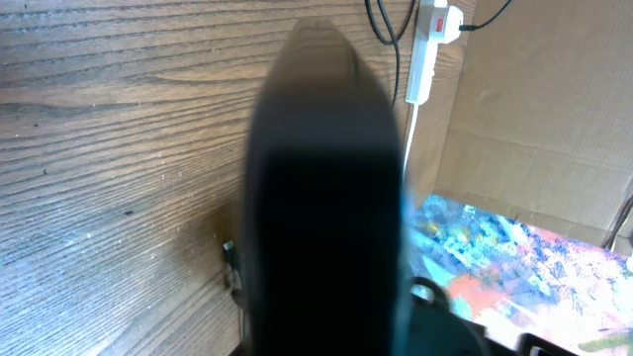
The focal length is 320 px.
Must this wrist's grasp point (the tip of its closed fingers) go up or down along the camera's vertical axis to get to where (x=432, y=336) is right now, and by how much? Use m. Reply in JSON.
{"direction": "down", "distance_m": 0.042}

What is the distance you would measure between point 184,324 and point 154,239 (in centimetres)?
9.4

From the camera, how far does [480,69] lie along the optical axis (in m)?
0.823

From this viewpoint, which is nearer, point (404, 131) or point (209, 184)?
point (209, 184)

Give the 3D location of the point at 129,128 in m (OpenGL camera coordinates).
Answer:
(-0.109, 0.029, -0.184)

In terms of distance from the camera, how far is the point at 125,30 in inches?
6.60

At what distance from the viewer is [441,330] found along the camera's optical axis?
153 mm

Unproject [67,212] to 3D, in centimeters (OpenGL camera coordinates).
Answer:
(-13.4, -1.8, -17.0)

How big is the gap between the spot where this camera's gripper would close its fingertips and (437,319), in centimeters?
9.1

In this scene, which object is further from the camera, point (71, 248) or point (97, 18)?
point (71, 248)

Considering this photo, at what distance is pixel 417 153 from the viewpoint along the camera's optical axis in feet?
2.366

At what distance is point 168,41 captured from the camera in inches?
7.42

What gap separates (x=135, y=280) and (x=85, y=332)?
39mm

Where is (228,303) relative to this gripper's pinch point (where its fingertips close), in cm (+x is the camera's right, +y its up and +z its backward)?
(-8.4, -8.6, -21.3)

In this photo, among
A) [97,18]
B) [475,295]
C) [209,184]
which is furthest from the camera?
[475,295]

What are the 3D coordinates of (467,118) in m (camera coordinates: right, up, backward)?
(0.411, 0.166, -0.878)

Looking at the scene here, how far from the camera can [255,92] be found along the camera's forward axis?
258 millimetres

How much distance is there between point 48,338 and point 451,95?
0.883 m

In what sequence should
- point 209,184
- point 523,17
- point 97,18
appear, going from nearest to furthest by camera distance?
point 97,18
point 209,184
point 523,17

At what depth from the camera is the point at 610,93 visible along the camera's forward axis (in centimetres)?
69.3

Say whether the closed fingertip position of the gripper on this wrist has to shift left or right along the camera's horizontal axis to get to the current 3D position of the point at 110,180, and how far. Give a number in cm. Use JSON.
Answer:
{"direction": "left", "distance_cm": 11.9}

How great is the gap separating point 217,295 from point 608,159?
896 millimetres

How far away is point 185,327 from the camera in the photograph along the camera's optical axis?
0.270m

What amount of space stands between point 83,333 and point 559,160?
3.154 ft

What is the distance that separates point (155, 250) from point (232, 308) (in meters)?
0.125

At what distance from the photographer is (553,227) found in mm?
850

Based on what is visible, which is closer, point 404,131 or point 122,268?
point 122,268
